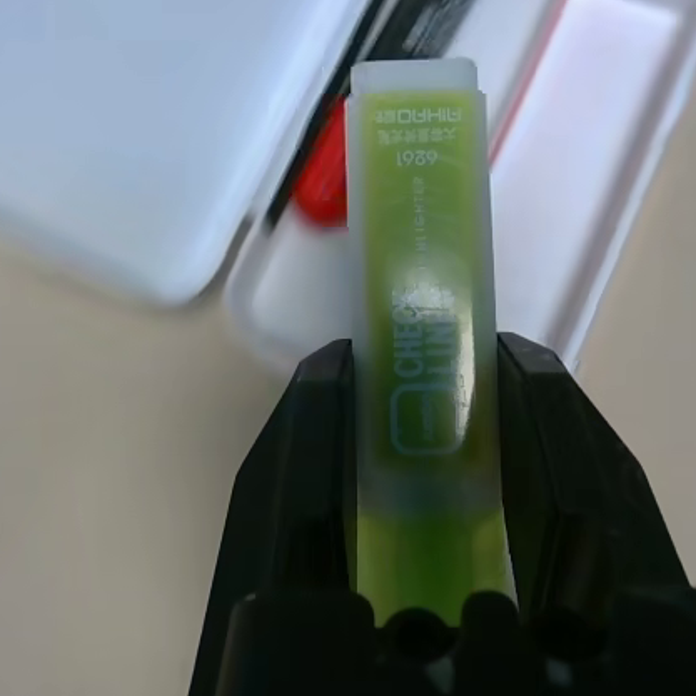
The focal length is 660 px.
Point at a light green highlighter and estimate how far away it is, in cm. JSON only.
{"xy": [433, 549], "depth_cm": 10.7}
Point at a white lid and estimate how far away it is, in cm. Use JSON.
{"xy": [99, 95], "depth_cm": 13.4}
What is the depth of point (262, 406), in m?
0.168
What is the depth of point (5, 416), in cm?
17.5
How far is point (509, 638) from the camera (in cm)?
6.0
